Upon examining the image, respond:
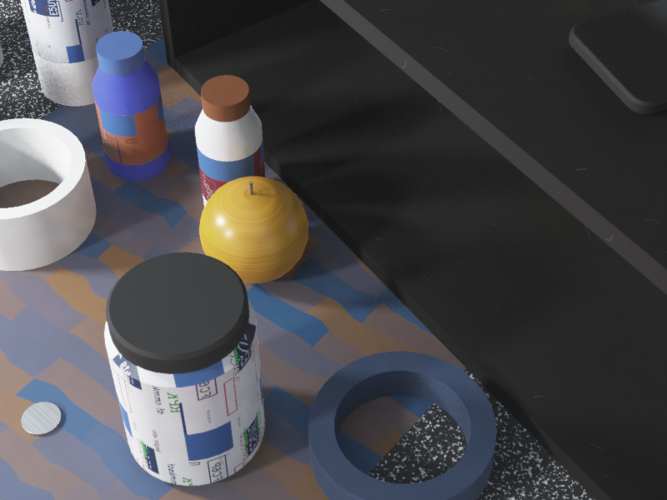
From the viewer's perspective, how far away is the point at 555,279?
77.3 cm

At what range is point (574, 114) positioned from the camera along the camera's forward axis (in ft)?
1.990

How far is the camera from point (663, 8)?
65.1cm

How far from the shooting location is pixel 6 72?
0.939 metres

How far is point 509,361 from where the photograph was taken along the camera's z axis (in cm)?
73.0

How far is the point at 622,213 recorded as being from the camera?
1.837 feet

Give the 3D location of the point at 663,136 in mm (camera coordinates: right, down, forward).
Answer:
(159, -55, 595)

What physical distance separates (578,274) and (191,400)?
0.913ft

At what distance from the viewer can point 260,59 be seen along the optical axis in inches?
36.42

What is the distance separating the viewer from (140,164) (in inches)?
33.31

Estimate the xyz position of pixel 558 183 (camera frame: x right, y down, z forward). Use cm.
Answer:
(10.5, -3.1, 57.7)

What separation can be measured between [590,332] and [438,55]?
20.9 cm

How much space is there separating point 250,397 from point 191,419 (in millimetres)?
37

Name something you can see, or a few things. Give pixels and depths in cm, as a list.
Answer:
- coin [41,418]: 71.8 cm

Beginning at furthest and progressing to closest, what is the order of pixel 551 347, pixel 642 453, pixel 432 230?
pixel 432 230
pixel 551 347
pixel 642 453

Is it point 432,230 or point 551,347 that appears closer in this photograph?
point 551,347

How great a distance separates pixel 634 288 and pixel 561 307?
0.163ft
